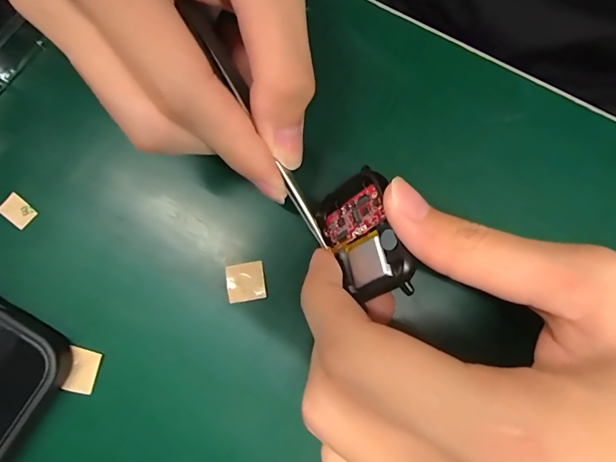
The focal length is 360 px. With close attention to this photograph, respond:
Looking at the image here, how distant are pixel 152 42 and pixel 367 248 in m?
0.09

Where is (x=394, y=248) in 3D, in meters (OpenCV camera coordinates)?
(0.029, 0.006, 0.121)

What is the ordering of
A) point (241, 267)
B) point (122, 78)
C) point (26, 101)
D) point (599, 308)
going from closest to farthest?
point (599, 308)
point (122, 78)
point (241, 267)
point (26, 101)

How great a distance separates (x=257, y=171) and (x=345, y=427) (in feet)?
0.28

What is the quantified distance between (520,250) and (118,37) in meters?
0.13

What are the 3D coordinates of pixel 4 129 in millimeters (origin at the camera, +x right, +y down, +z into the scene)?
(-149, -50, 186)

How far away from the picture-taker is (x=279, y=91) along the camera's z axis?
118 millimetres

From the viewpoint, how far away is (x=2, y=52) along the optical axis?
0.17 m

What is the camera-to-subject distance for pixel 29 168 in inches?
8.10

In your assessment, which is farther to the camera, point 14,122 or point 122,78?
point 14,122

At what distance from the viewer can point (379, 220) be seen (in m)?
0.13

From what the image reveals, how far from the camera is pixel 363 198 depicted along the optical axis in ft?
0.44

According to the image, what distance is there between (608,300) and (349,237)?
3.17 inches

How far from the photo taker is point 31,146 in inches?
7.92

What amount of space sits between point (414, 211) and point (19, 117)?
19.9 centimetres

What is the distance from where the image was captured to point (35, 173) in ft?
0.69

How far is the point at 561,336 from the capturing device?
9.8 cm

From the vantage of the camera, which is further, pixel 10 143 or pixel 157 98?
pixel 10 143

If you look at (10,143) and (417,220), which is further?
(10,143)

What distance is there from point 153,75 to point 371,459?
0.407 ft

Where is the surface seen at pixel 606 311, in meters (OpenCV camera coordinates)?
(0.078, 0.021, 0.092)

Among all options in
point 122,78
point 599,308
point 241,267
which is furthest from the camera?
point 241,267

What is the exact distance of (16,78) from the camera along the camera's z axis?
0.577 ft
